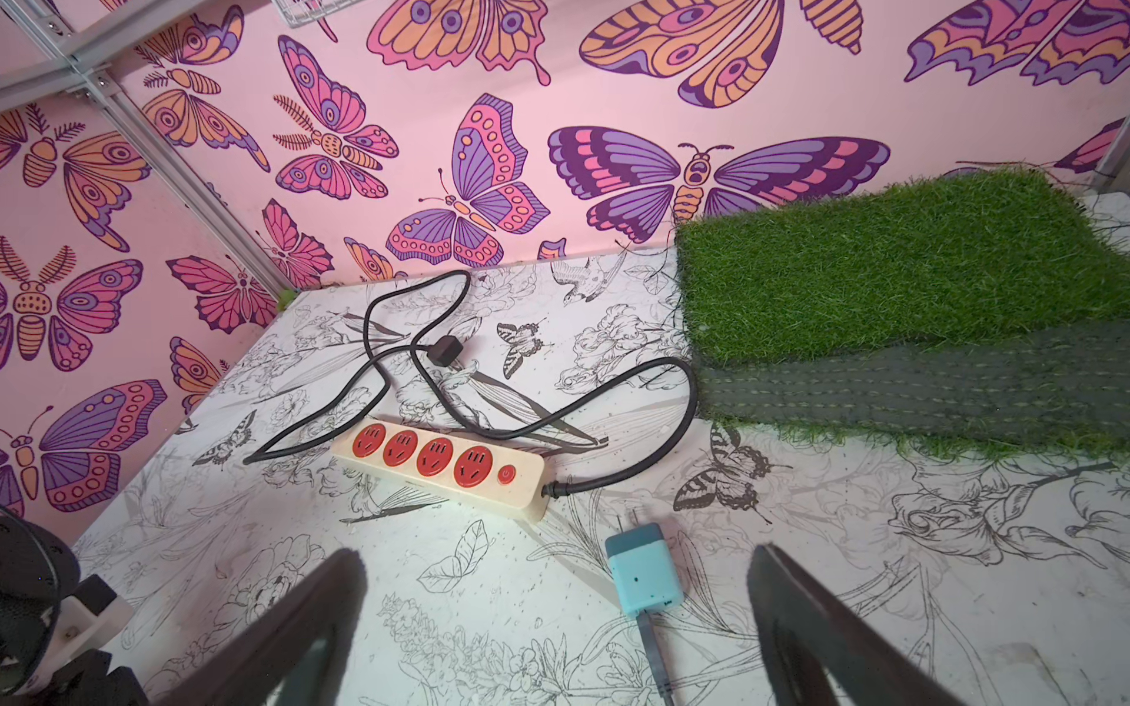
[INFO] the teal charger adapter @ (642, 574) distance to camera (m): 0.263
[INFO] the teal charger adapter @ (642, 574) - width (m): 0.041
